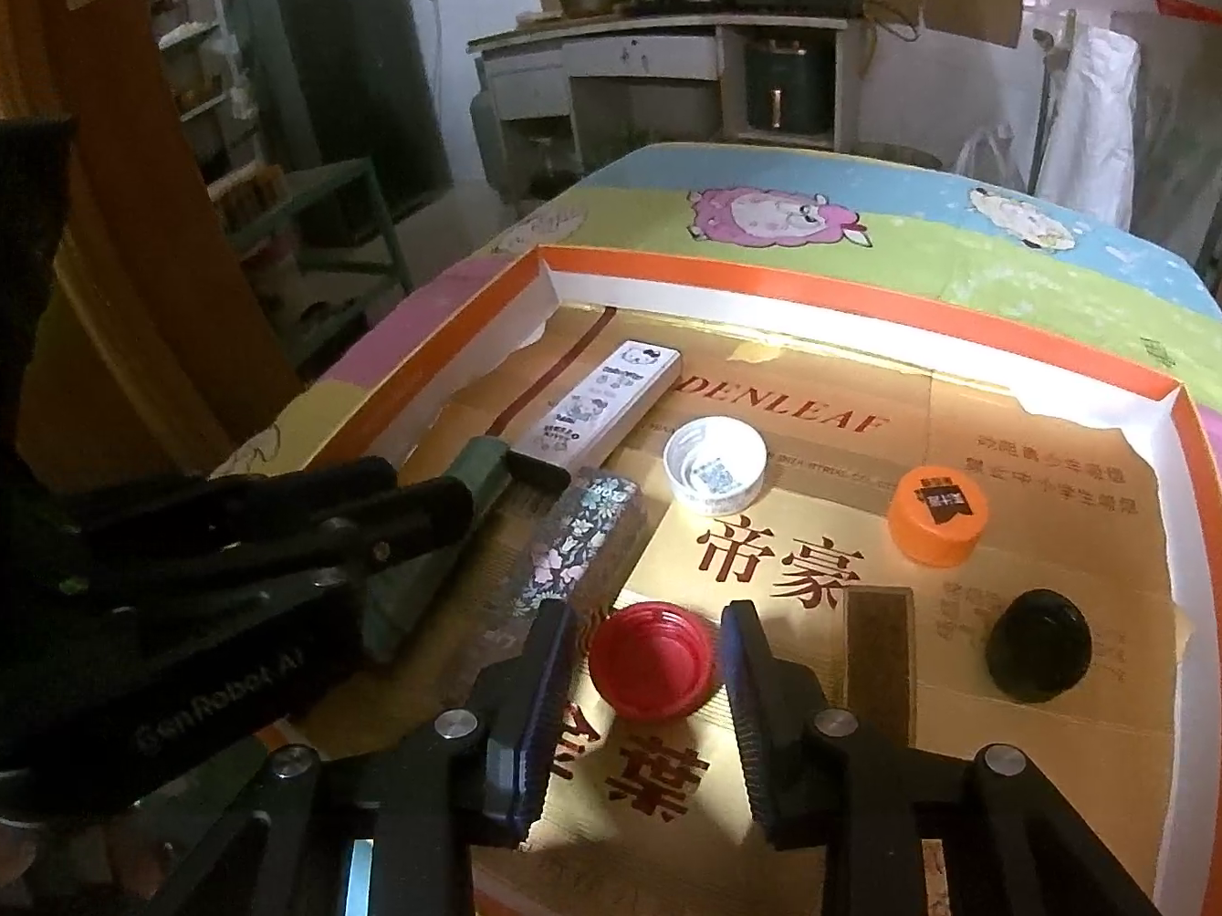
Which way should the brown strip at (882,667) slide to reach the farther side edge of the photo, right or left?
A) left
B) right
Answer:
A
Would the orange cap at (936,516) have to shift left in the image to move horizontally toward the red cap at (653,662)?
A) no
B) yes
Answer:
B
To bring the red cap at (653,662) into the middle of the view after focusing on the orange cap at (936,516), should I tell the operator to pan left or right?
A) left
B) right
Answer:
A
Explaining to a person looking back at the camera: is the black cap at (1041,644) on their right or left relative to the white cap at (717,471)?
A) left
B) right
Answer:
A
